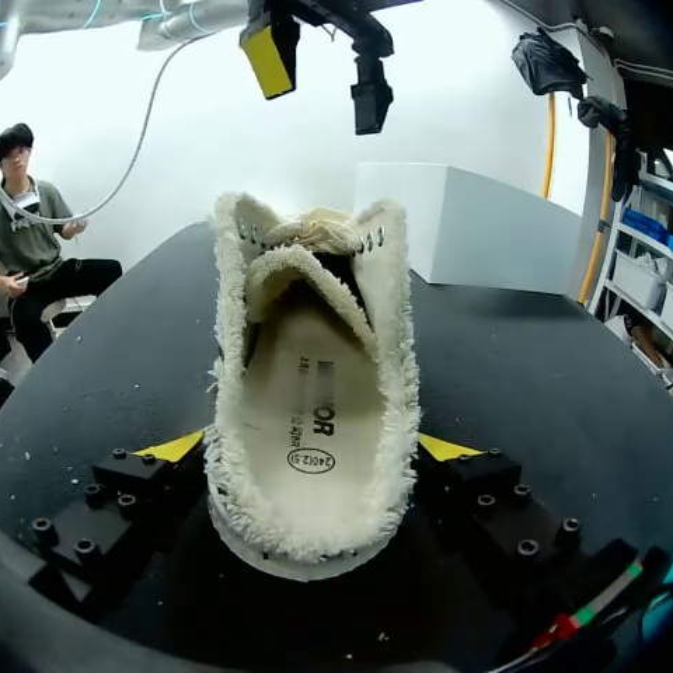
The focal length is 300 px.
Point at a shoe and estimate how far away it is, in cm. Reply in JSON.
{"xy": [313, 435], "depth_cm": 11.1}
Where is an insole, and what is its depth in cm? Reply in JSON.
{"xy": [313, 403], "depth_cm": 12.6}
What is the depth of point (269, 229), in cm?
16.5
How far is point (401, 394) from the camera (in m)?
0.090
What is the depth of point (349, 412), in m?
0.121
